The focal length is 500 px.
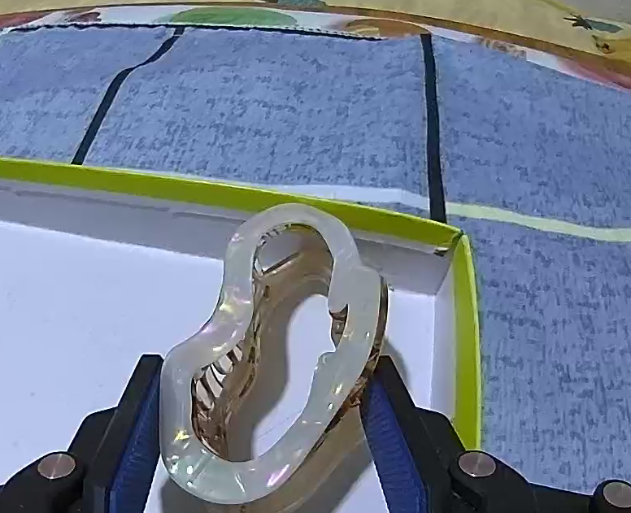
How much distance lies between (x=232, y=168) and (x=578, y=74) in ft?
0.76

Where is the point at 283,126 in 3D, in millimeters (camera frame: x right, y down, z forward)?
(-14, -60, 224)

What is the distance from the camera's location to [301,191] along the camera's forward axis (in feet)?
0.66

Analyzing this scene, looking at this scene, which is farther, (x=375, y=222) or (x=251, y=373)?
(x=375, y=222)

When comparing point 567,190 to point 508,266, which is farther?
point 567,190

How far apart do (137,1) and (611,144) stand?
3.422ft

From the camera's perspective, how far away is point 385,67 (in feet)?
0.83

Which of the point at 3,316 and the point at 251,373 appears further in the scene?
the point at 3,316

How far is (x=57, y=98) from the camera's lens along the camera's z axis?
0.786ft

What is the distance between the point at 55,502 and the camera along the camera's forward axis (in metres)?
0.06

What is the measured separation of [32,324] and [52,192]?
2.02 inches

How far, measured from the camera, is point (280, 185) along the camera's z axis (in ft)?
0.67

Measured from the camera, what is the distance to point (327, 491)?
0.13m

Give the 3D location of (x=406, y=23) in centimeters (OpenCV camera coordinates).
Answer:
(6.6, -16.0, 31.7)

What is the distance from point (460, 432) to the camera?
116 millimetres

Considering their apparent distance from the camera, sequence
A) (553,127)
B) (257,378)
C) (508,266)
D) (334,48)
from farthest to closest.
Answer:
(334,48) → (553,127) → (508,266) → (257,378)

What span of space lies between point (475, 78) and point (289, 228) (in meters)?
0.17

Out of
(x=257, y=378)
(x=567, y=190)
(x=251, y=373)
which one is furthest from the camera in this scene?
(x=567, y=190)

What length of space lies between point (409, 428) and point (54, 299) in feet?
0.44

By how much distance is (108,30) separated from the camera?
0.30 metres

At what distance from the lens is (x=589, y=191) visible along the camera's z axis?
21.4 centimetres

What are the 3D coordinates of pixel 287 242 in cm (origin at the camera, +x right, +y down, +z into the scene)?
(-0.8, -0.4, 14.6)

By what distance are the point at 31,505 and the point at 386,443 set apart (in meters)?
0.07
